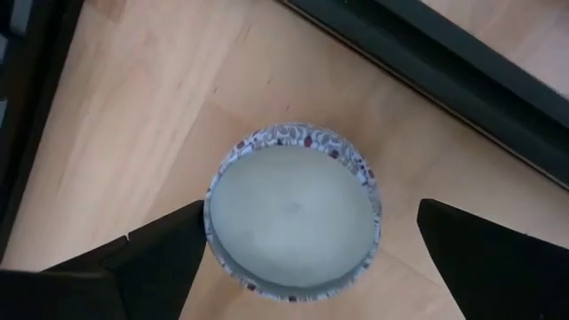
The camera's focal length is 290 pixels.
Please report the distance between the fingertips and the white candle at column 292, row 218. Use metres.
~0.013 metres

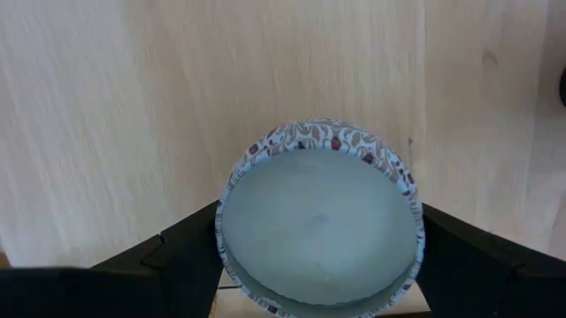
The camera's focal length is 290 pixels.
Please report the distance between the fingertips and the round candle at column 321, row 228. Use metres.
~0.016 metres

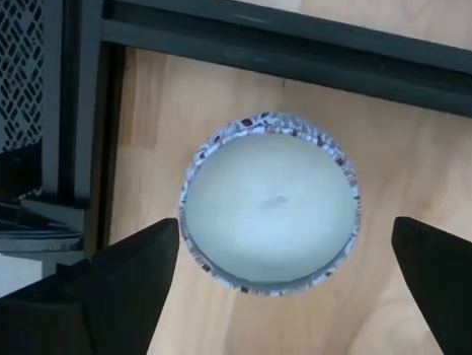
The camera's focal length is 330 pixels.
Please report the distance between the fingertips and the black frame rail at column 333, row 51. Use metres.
~0.063 metres

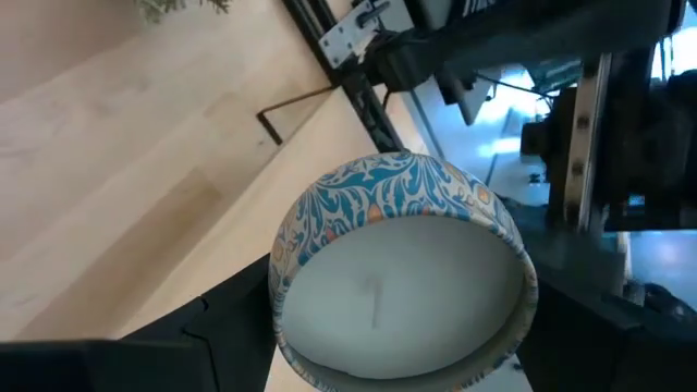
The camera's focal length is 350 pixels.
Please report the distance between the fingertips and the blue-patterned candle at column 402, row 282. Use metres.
~0.026 metres

